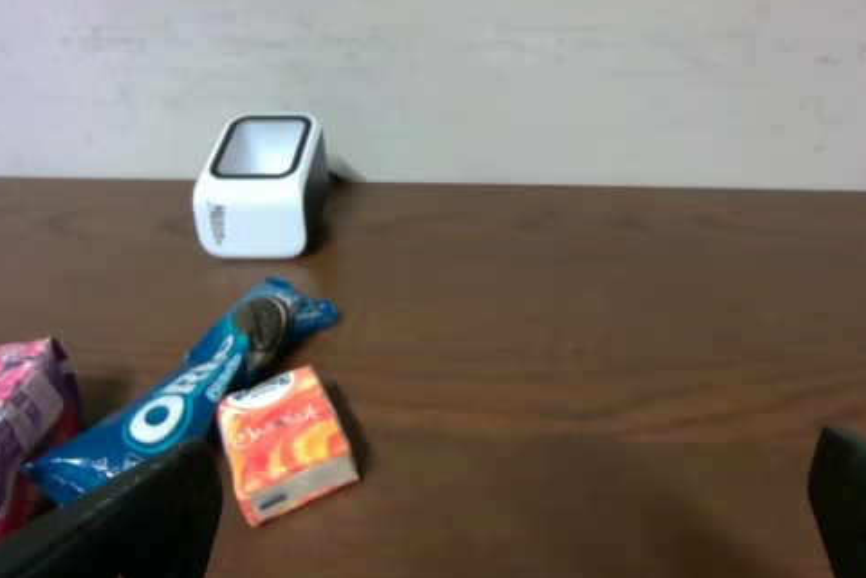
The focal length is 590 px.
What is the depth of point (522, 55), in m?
0.54
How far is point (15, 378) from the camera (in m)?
0.28
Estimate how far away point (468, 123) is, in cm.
57.9
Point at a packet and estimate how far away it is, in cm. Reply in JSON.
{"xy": [276, 315], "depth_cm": 35.8}
